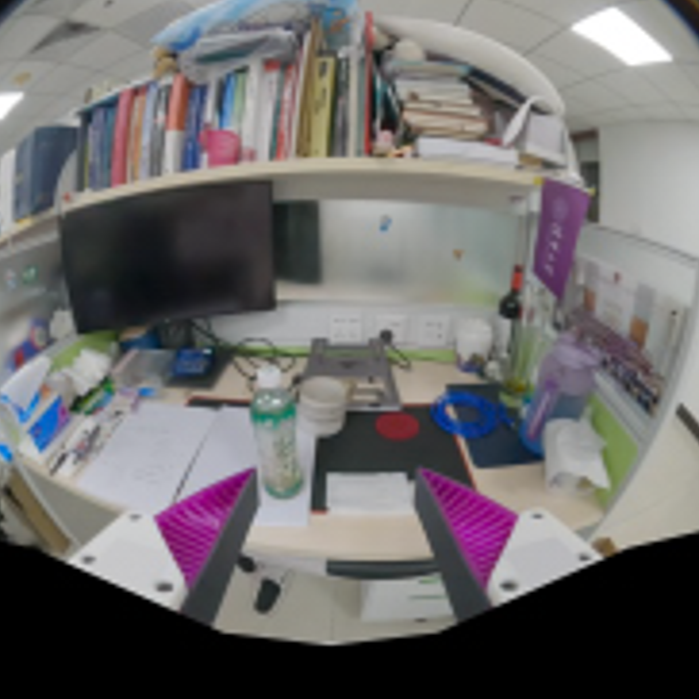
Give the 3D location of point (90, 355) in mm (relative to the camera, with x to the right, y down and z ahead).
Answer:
(-660, 20, 670)

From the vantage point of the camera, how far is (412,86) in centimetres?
48.3

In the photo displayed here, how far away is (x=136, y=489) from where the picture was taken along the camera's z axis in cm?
44.4

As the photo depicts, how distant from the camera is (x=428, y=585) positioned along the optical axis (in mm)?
590

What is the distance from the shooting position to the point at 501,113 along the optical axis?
576mm

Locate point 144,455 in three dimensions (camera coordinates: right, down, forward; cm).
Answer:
(-38.3, 20.3, 52.4)

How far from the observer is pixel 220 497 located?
11.7 centimetres

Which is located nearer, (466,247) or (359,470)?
(359,470)

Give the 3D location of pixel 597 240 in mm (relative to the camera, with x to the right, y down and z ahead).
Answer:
(438, -186, 441)

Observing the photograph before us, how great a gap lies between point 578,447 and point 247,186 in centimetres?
81.6

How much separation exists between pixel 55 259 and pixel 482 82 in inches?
42.28

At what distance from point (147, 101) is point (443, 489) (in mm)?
855

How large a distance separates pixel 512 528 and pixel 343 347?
2.431 feet

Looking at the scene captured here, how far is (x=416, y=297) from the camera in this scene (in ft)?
2.860

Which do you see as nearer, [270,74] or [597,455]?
[597,455]

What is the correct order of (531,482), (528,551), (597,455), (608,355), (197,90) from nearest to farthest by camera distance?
1. (528,551)
2. (597,455)
3. (608,355)
4. (531,482)
5. (197,90)

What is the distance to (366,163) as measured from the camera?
506 mm

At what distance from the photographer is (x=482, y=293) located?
857mm

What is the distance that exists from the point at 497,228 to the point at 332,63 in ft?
1.866

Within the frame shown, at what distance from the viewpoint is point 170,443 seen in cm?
56.3

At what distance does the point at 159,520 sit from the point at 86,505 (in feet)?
5.202

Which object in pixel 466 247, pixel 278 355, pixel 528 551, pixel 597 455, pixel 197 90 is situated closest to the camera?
pixel 528 551
